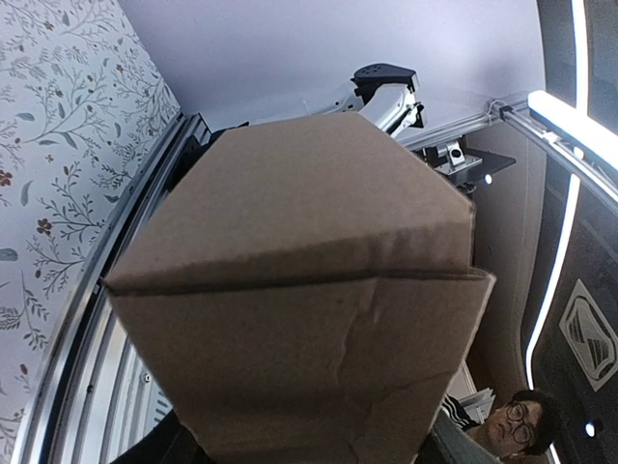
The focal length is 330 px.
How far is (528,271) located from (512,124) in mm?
3608

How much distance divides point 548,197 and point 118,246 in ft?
11.30

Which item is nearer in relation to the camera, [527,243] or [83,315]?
[83,315]

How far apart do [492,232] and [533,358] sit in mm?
1778

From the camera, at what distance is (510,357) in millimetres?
4139

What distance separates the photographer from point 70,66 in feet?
1.08

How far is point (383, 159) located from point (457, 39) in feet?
2.60

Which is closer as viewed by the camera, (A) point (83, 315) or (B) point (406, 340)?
(B) point (406, 340)

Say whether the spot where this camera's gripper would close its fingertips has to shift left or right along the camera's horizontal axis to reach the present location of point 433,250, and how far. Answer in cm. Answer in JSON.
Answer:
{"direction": "right", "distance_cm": 2.0}

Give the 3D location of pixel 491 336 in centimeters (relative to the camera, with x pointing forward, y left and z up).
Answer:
(450.3, -294.9, -174.6)

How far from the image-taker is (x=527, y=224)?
3028 mm

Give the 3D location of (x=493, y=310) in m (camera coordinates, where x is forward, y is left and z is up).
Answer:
(4.249, -2.785, -1.237)

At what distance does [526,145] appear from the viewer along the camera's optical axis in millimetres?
2558

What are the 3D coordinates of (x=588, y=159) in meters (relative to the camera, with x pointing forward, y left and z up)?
(0.473, -0.554, 0.132)

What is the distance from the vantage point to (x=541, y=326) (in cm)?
311.5

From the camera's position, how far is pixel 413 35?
2.101 feet

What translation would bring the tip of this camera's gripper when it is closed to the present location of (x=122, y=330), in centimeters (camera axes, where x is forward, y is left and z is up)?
(21.2, 19.8, -5.8)

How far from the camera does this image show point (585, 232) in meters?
2.15

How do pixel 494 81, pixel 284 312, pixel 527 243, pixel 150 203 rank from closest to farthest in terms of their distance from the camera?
pixel 284 312, pixel 150 203, pixel 494 81, pixel 527 243

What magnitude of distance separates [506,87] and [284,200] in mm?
941

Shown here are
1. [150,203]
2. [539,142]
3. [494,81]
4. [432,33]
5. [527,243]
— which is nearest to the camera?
[150,203]

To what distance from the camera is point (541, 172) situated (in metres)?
2.59

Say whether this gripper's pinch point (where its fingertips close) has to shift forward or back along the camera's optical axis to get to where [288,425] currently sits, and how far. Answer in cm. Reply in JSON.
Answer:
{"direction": "back", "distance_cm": 2.9}

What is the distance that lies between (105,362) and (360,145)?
31.6cm

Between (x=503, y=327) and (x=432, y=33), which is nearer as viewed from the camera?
(x=432, y=33)

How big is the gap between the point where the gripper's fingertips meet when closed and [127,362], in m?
0.29

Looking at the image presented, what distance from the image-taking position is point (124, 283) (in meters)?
0.05
